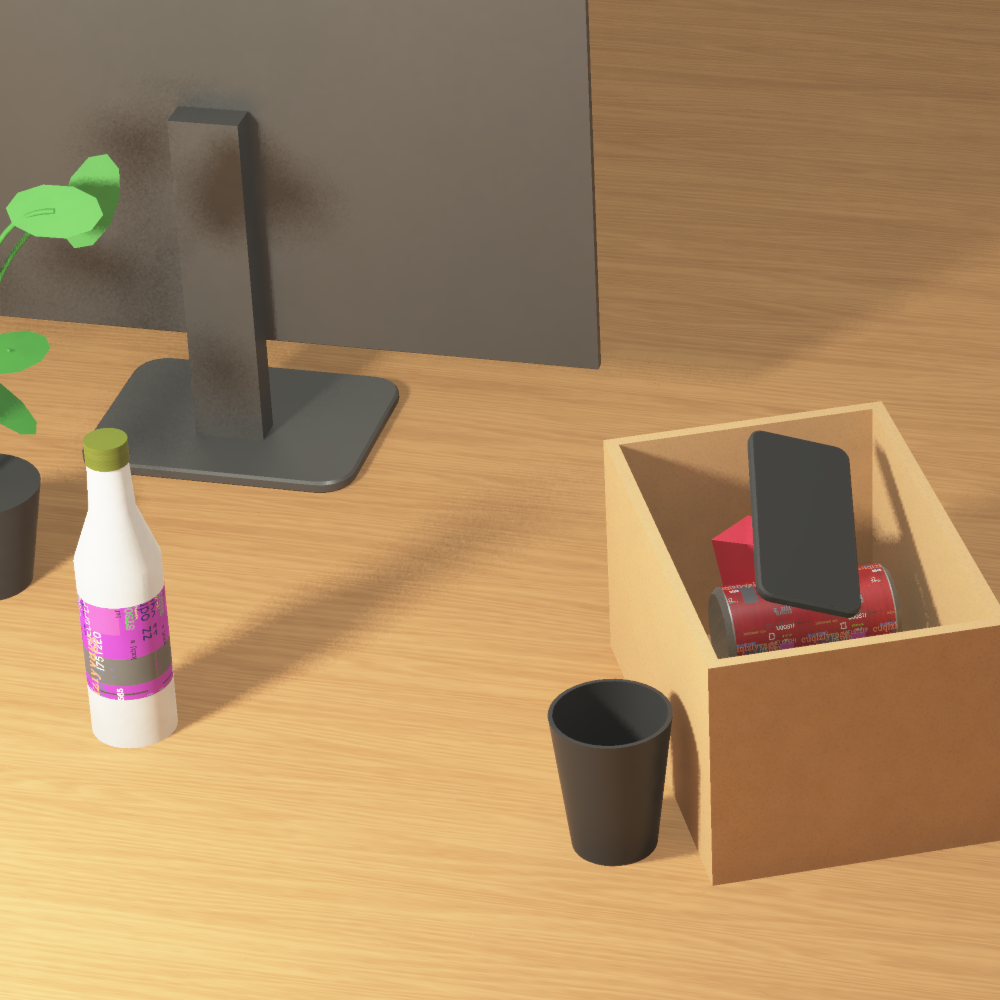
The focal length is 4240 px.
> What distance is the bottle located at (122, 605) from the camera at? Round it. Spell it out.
two hundred eighty-nine centimetres
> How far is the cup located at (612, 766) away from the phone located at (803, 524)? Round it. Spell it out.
twenty-four centimetres
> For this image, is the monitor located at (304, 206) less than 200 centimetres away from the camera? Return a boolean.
false
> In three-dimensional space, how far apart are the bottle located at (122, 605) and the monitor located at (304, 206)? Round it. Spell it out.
forty-four centimetres
